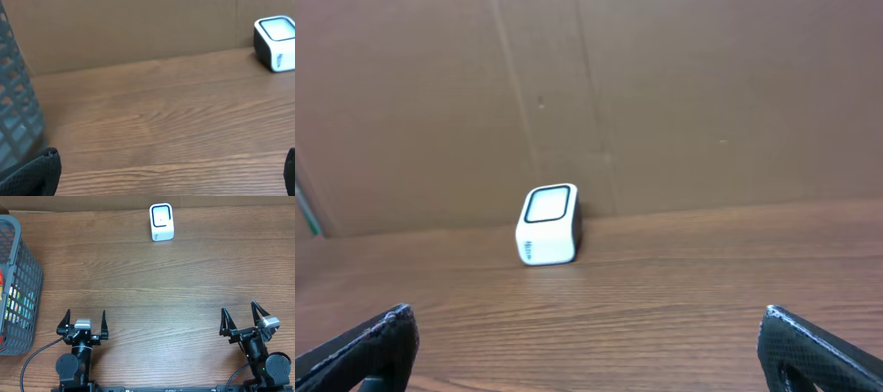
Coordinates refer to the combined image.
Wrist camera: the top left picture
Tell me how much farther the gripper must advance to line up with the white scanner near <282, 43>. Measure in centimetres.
37.3
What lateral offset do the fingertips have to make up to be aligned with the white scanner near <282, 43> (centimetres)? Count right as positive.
24.1
